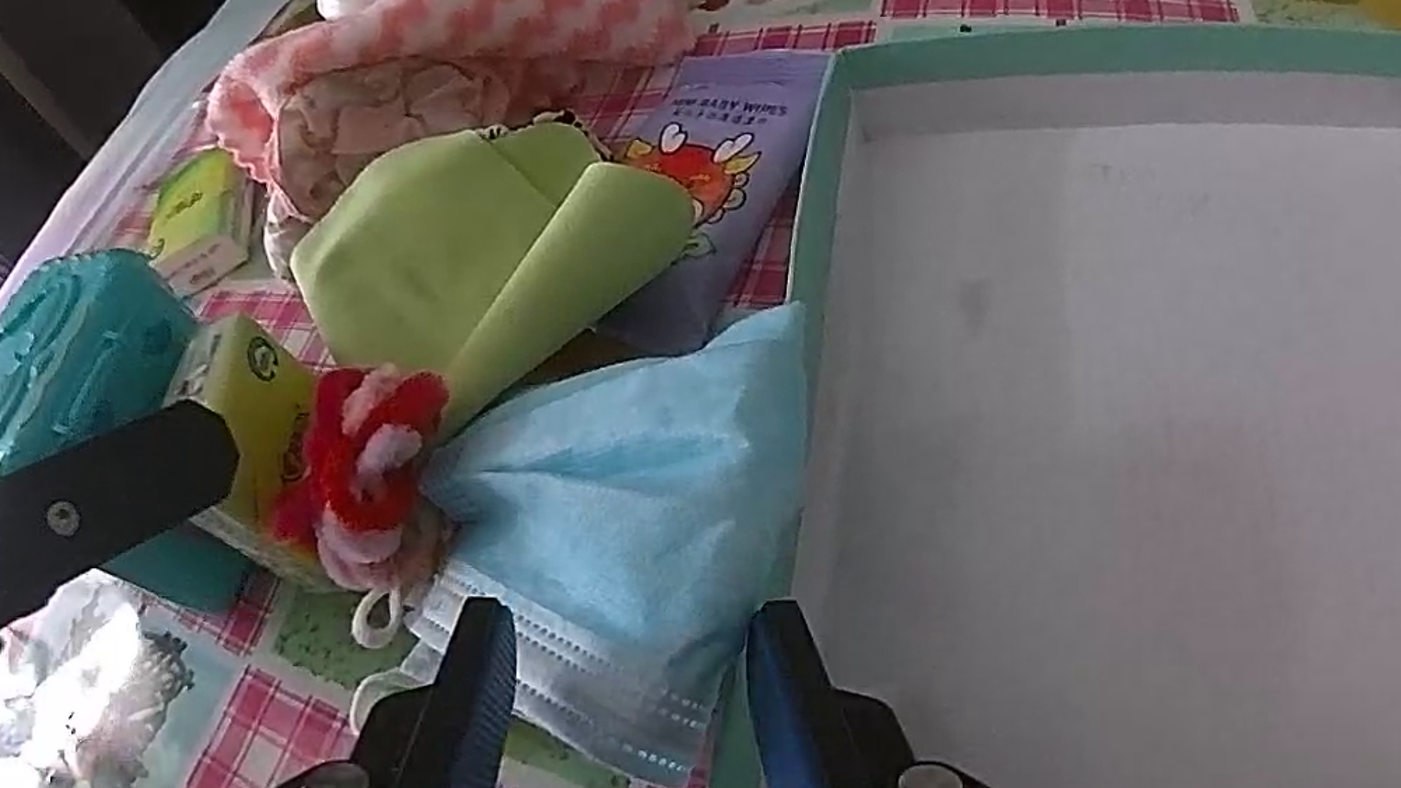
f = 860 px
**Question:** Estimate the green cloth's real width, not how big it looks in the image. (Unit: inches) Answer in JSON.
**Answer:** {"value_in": 3.4}

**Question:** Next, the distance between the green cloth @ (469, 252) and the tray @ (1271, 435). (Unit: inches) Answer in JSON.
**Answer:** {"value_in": 7.5}

